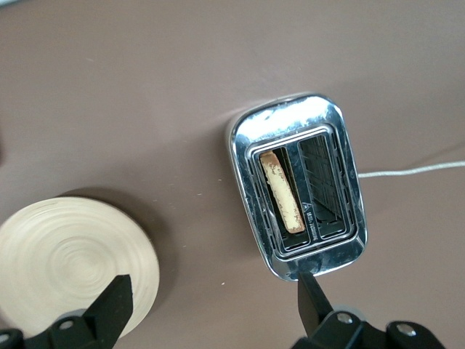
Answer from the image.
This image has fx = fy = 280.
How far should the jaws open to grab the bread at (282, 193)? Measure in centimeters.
About 2.5 cm

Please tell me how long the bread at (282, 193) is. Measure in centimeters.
About 11.8 cm

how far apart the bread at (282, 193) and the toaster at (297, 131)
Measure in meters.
About 0.081 m

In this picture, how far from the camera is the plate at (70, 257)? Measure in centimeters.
About 53.3 cm

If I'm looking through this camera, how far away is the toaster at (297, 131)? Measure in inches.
About 13.8 in

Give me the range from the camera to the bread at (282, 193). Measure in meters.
About 0.366 m

